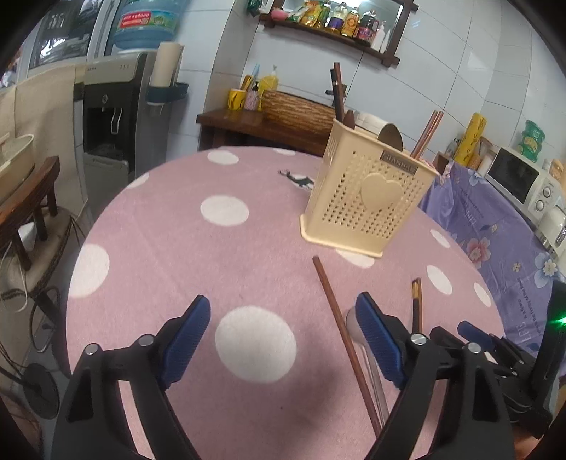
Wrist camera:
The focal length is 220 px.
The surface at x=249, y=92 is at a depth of 89.8 centimetres.
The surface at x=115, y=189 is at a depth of 67.2 centimetres.
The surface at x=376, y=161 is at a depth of 21.2 centimetres.
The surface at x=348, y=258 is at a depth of 28.6 centimetres.
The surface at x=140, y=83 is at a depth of 46.0 centimetres.
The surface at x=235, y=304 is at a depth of 18.8 centimetres.
